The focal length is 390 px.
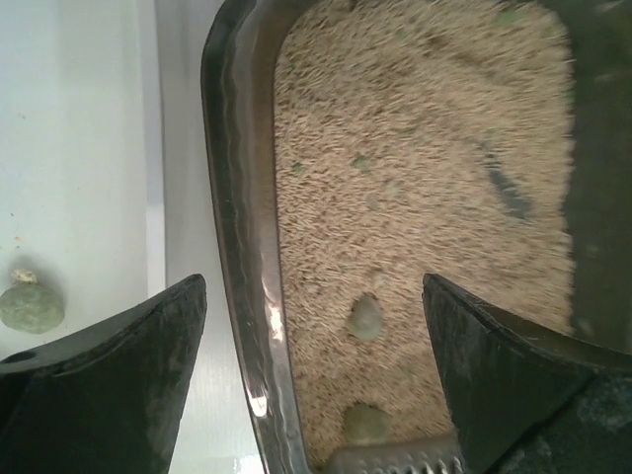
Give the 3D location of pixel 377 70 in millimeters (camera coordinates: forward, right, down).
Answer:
(233, 36, -102)

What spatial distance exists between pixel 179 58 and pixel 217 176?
92 mm

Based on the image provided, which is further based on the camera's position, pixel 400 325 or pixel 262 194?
pixel 400 325

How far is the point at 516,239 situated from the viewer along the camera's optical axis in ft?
0.953

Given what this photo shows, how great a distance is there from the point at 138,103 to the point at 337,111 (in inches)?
4.87

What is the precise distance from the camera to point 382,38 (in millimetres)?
228

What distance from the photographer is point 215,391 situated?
0.286 m

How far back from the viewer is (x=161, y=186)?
24.7cm

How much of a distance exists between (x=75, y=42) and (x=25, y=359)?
0.748ft

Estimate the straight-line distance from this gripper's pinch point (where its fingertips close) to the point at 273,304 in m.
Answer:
0.076

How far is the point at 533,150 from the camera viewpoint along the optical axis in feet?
0.906

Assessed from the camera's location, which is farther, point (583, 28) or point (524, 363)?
point (583, 28)

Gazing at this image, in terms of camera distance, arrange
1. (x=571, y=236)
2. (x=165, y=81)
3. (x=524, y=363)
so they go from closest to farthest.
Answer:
(x=524, y=363), (x=165, y=81), (x=571, y=236)

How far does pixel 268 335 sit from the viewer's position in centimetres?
22.2

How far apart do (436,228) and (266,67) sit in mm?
165

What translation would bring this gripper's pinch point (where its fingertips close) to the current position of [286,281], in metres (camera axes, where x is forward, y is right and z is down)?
(0.102, -0.019, 0.010)

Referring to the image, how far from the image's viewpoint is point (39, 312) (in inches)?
9.45

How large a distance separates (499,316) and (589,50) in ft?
0.824

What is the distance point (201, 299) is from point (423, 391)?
0.224m

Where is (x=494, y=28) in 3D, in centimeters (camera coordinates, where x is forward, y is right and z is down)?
(24.6, 11.3, -13.6)

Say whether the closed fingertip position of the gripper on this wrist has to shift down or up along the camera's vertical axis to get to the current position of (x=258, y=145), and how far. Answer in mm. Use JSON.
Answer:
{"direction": "up", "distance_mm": 66}

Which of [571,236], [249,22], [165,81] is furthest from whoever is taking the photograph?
[571,236]

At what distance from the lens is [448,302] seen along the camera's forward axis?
0.396 feet

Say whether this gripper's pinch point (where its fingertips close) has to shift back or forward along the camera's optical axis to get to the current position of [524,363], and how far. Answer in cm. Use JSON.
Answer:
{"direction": "back", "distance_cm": 7.2}

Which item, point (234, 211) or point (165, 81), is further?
point (165, 81)

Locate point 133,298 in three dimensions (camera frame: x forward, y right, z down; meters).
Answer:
(0.261, -0.126, 0.042)

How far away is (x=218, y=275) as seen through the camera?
0.267m
